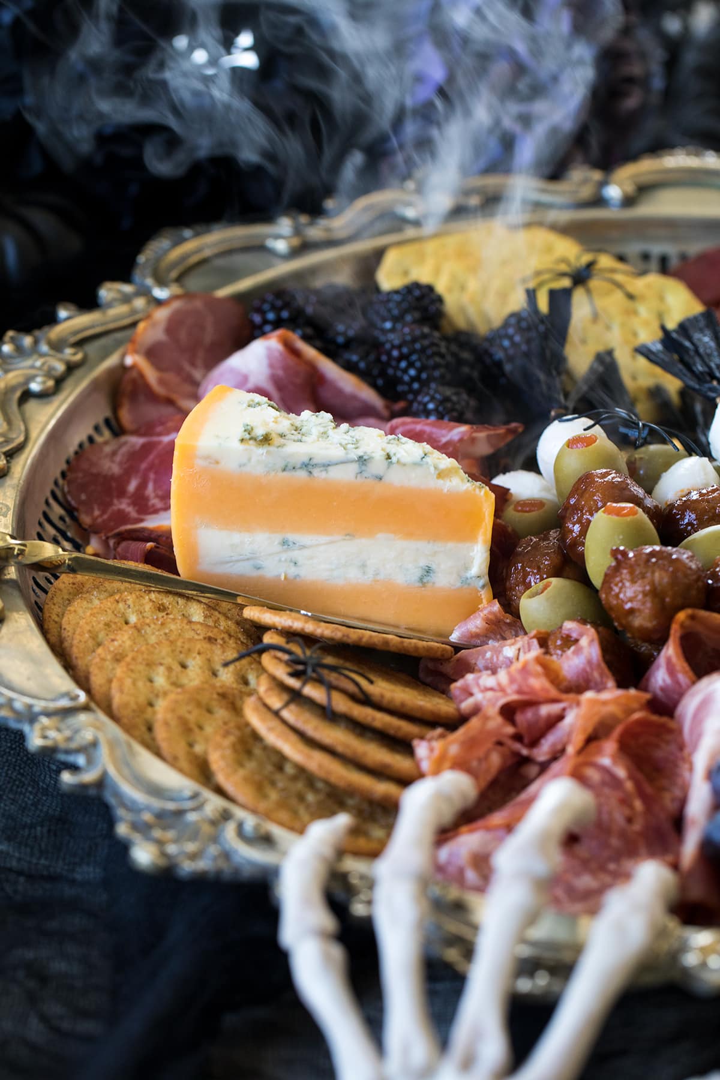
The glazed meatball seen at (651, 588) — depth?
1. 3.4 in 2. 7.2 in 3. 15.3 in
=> 3
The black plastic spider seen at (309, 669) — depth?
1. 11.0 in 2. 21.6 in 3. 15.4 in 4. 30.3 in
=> 3
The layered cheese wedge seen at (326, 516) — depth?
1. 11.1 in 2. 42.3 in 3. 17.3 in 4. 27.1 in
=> 3
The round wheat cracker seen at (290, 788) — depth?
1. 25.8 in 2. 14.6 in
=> 2
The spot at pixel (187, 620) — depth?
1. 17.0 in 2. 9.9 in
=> 1
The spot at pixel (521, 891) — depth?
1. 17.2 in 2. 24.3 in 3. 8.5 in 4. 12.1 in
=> 4
